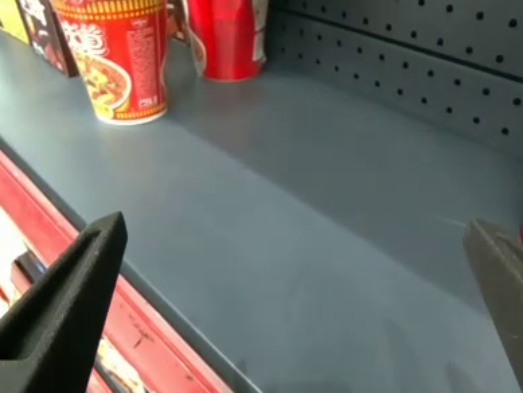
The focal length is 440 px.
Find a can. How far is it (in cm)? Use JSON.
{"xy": [225, 20], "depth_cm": 42.5}
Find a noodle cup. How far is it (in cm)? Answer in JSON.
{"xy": [114, 28], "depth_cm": 34.1}
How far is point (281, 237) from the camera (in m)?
0.292
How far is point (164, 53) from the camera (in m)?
0.390
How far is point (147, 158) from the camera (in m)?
0.357
